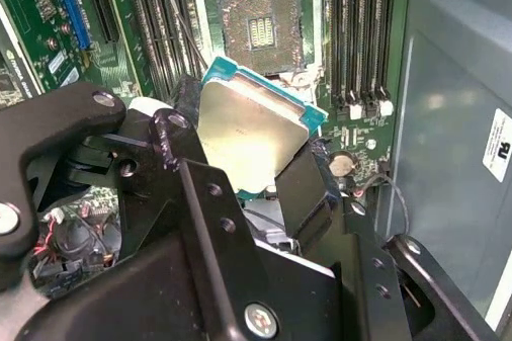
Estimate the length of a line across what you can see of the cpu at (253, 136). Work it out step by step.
True size ~ 3.8 cm
Opposite edges: (200, 105), (291, 159)
Apparent size = sqrt((291 - 200)**2 + (159 - 105)**2) = 106 px
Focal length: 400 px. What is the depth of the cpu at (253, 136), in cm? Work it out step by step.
Depth = focal length * true size / apparent size = 400 * 3.8 / 106 = 14.3 cm
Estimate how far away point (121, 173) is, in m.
0.110
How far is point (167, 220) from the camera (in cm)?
8.7
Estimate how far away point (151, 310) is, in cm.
6.3
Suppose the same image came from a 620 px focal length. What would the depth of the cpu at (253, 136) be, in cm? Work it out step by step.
Depth = focal length * true size / apparent size = 620 * 3.8 / 106 = 22.2 cm
